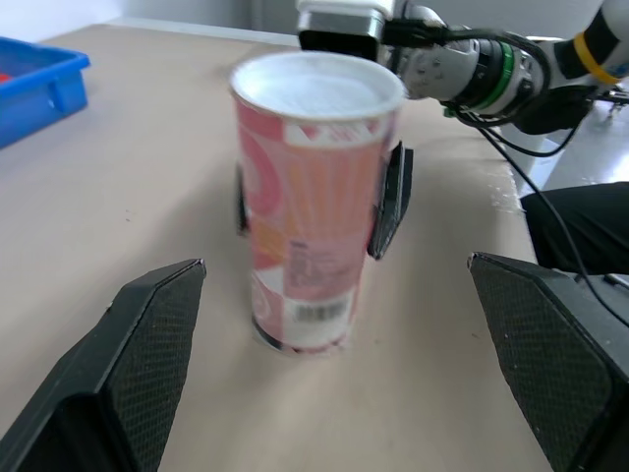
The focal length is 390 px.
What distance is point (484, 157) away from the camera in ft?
1.362

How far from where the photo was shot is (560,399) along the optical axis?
6.6 cm

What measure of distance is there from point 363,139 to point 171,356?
3.80 inches

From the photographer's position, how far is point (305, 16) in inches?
7.61

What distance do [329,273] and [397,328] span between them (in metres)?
0.080

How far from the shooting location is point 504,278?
0.086m

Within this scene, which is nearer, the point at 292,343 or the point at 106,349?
the point at 106,349

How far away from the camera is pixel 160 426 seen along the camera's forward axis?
0.072 meters

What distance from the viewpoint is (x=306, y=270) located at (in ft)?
0.570

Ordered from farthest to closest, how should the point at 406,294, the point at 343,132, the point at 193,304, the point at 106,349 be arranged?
the point at 406,294 → the point at 343,132 → the point at 193,304 → the point at 106,349

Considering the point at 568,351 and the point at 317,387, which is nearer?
the point at 568,351

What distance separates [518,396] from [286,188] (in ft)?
0.335

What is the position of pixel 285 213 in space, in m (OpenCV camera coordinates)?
(-0.013, -0.009, 0.157)

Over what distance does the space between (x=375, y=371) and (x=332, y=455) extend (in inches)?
1.99

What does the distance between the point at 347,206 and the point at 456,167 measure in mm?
277

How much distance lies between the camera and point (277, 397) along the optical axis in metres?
0.196

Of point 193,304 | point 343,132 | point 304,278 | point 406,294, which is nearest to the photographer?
point 193,304

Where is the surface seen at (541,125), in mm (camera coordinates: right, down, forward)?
(213, -106, 362)

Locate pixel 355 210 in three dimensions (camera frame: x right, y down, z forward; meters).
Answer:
(0.016, -0.011, 0.161)

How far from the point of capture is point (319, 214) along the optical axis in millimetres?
155

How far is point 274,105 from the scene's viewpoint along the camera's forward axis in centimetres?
13.5

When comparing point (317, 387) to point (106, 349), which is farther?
point (317, 387)

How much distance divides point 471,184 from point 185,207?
0.265m
